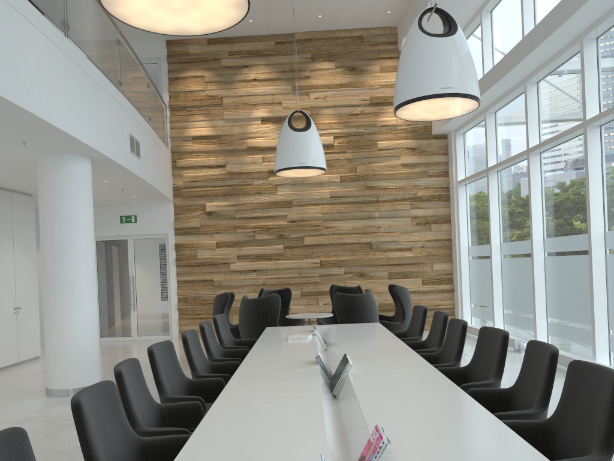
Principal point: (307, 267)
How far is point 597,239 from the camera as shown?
6643 millimetres

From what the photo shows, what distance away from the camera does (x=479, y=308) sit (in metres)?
10.9

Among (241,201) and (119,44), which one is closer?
(119,44)

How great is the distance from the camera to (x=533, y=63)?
300 inches

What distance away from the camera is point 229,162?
11.8m

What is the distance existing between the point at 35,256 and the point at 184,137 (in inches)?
159

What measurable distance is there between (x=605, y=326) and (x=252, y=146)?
7922mm

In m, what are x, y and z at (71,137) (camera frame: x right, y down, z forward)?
(-2.68, -1.47, 6.05)

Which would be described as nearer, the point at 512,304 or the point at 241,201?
the point at 512,304

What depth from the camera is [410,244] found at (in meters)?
11.7

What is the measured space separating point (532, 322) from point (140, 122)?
23.9ft

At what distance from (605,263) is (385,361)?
3.98 metres

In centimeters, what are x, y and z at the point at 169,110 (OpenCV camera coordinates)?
(-309, -351, 1193)

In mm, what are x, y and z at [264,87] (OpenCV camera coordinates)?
(-939, -3982, 11812)

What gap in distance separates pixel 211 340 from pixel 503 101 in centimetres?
668

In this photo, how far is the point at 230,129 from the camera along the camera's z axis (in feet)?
38.9

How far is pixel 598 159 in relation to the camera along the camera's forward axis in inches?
262

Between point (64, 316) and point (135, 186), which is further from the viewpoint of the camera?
point (135, 186)

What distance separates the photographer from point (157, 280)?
12070 mm

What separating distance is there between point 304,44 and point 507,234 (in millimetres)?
6116

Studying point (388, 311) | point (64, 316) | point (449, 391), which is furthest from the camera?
point (388, 311)

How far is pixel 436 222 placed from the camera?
11689 mm

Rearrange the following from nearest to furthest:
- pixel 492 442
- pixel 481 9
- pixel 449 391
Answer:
pixel 492 442 → pixel 449 391 → pixel 481 9
